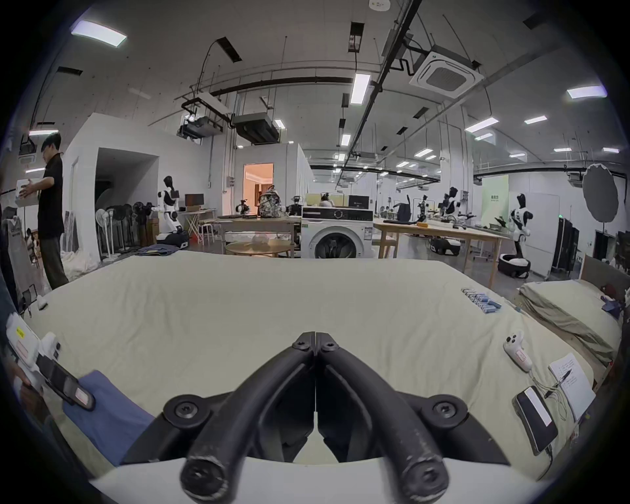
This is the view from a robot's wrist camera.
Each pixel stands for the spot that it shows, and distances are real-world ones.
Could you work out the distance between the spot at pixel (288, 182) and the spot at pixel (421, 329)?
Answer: 21.2 ft
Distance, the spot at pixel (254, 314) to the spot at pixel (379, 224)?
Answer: 4.2 ft
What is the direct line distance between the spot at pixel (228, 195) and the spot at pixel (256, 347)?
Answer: 21.8 ft
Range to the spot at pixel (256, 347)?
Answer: 1.2 ft
